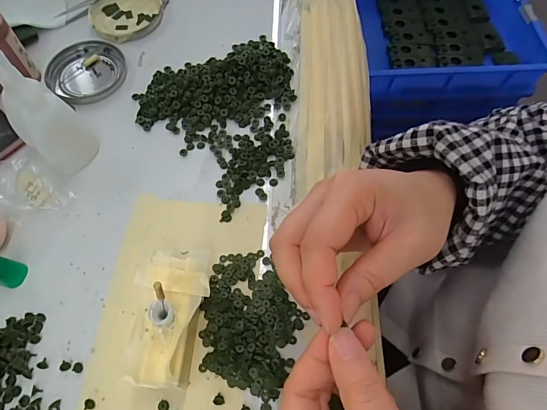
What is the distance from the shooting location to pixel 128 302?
25.1 cm

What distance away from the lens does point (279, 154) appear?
1.036 ft

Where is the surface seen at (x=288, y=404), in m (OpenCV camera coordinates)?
(0.007, 0.102, 0.179)

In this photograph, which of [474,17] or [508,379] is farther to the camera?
[474,17]

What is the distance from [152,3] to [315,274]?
0.38 m

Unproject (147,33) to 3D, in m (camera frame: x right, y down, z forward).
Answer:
(-0.136, -0.184, 0.385)

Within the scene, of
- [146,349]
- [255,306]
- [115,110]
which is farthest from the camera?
[115,110]

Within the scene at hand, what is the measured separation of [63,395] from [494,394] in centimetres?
27.0

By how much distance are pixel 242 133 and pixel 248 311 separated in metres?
0.16

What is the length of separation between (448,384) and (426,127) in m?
0.20

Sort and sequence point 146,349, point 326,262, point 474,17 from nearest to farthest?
1. point 326,262
2. point 146,349
3. point 474,17

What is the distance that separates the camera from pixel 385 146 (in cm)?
26.3

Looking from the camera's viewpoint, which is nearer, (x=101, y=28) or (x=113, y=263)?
(x=113, y=263)

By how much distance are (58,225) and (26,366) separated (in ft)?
0.35

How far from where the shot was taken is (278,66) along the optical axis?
1.171 feet

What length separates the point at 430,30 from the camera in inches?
38.59

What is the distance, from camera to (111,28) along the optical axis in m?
0.39

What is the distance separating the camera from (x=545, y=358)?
0.681ft

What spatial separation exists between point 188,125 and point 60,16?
21.9cm

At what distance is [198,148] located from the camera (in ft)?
1.05

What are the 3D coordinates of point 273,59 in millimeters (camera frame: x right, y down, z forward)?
(-2, -139, 359)

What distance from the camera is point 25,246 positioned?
268 mm

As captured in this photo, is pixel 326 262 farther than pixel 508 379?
No
